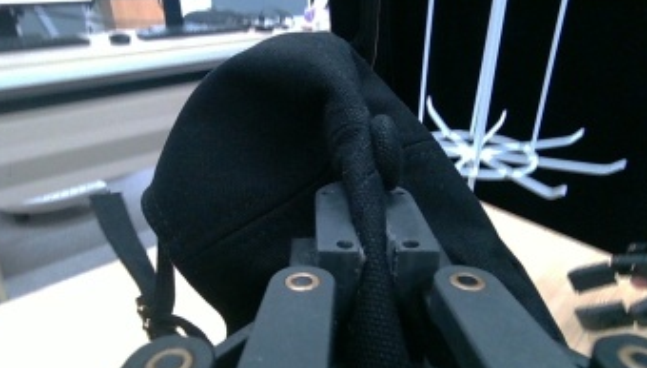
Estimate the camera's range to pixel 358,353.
Somewhere near 7.9 cm.
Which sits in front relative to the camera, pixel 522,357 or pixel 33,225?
Should be pixel 522,357.
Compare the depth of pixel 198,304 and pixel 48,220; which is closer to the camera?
Pixel 198,304 is in front.
